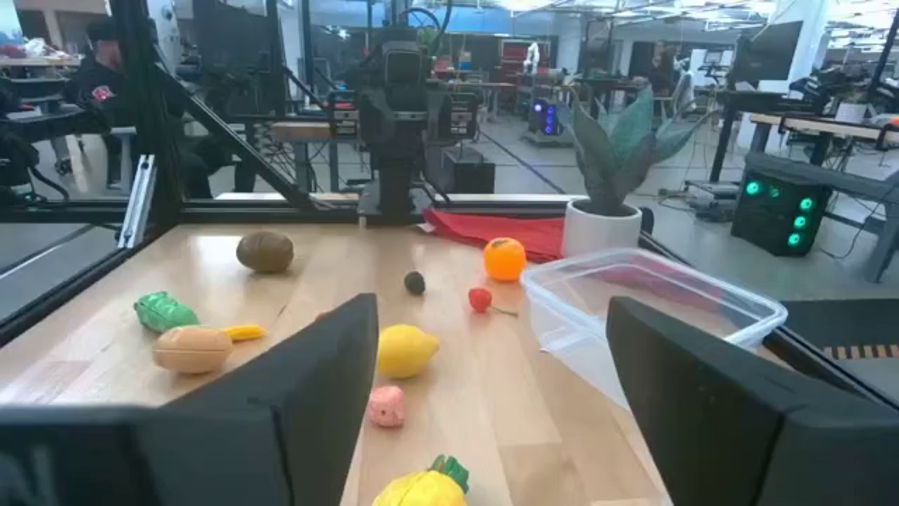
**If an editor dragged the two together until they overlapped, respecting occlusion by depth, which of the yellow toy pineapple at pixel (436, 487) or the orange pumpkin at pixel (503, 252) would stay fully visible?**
the yellow toy pineapple

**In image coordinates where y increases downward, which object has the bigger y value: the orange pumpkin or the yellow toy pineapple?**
the yellow toy pineapple

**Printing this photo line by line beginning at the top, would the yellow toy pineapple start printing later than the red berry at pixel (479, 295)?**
yes

